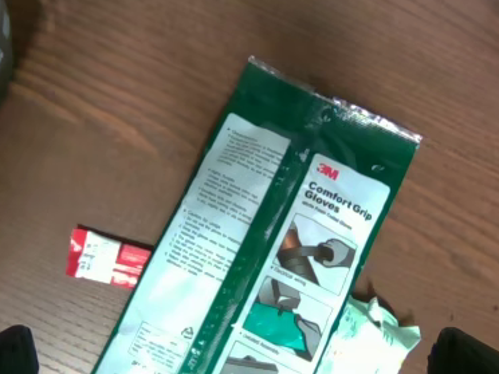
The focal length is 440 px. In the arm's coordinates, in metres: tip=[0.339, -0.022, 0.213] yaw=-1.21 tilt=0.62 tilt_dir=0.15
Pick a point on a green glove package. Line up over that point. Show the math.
Green glove package: at (204, 373)
Where the gripper would land: (183, 292)
Gap right in the image ~ 0.014 m
Gap up in the image ~ -0.051 m
Image right, in the arm's axes = (cos(yaw), sin(yaw)) = (cos(-1.21), sin(-1.21)) = (0.353, -0.936)
Image up, in the arm's axes = (-sin(yaw), cos(yaw)) = (0.936, 0.353)
Move = gap right * image right + gap up * image up = 0.014 * (0.353, -0.936) + (-0.051) * (0.936, 0.353) = (-0.043, -0.031) m
New position = tip + move = (0.339, -0.022) + (-0.043, -0.031) = (0.296, -0.053) m
Distance to move = sqrt((-0.043)**2 + (-0.031)**2) = 0.053 m
Lined up to begin with (within 0.02 m)? 0.053 >= 0.02, so no
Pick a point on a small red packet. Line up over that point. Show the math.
Small red packet: at (109, 259)
Where the gripper would land: (183, 292)
Gap right in the image ~ -0.051 m
Gap up in the image ~ 0.023 m
Image right, in the arm's axes = (cos(yaw), sin(yaw)) = (cos(-1.21), sin(-1.21)) = (0.353, -0.936)
Image up, in the arm's axes = (-sin(yaw), cos(yaw)) = (0.936, 0.353)
Move = gap right * image right + gap up * image up = -0.051 * (0.353, -0.936) + 0.023 * (0.936, 0.353) = (0.004, 0.056) m
New position = tip + move = (0.339, -0.022) + (0.004, 0.056) = (0.343, 0.034) m
Distance to move = sqrt(0.004**2 + 0.056**2) = 0.056 m
Lined up to begin with (within 0.02 m)? 0.056 >= 0.02, so no
